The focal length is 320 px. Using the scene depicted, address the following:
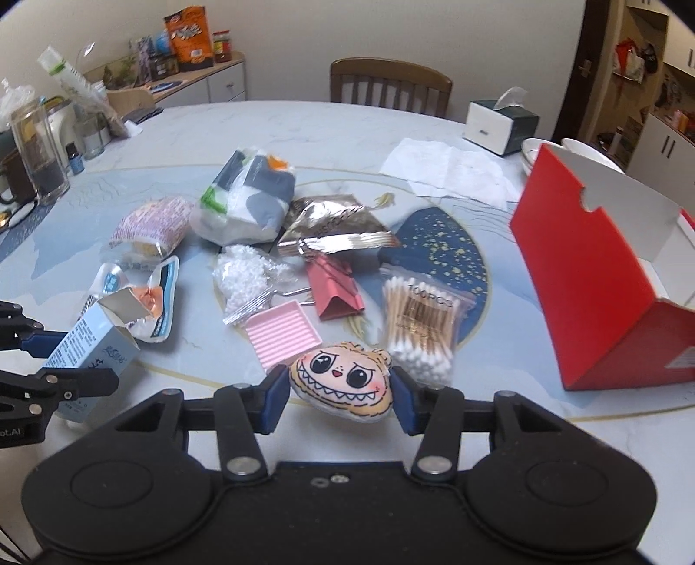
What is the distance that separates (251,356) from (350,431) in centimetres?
8.3

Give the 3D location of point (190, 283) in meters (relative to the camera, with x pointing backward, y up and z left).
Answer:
(-0.252, 0.011, 0.126)

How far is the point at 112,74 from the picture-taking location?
2.017 ft

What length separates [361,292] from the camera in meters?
0.255

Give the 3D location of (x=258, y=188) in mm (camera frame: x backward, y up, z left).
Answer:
(-254, 90, 68)

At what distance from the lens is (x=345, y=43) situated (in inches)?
36.70

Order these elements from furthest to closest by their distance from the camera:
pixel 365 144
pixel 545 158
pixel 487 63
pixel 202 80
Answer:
1. pixel 487 63
2. pixel 202 80
3. pixel 365 144
4. pixel 545 158

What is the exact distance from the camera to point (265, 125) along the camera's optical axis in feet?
1.612

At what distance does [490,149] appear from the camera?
47.0 cm

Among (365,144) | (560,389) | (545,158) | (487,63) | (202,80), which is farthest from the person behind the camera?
(487,63)

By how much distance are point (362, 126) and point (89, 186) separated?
465mm

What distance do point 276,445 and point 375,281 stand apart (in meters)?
0.149

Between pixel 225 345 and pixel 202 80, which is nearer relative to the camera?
pixel 225 345

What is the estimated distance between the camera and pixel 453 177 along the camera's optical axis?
1.263 ft

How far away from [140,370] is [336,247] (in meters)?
0.172

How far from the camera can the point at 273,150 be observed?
1.381 feet

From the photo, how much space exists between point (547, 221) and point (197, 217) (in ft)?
1.025

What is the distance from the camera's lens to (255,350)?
0.706ft

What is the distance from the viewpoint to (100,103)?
0.417m

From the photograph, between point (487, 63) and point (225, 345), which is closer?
point (225, 345)

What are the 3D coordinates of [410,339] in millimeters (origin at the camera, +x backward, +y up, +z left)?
(-197, -26, -44)

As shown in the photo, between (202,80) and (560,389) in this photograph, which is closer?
(560,389)

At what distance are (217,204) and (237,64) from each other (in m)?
1.133
